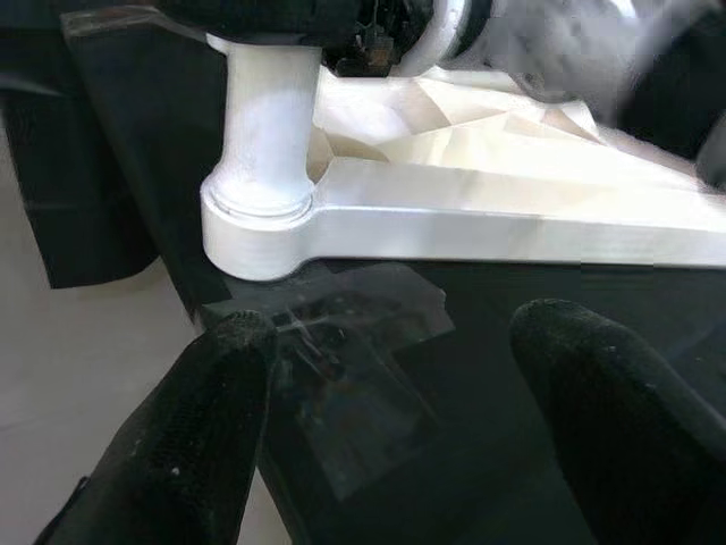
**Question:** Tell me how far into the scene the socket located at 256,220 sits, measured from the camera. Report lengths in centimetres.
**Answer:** 20.1

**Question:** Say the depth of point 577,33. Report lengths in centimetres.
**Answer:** 17.6

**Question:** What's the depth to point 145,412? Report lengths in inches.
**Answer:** 2.6

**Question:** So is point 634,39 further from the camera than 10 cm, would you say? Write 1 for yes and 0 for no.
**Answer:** 1

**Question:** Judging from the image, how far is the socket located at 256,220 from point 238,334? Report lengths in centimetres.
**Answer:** 12.2

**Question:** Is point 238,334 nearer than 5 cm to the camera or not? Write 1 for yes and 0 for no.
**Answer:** 0

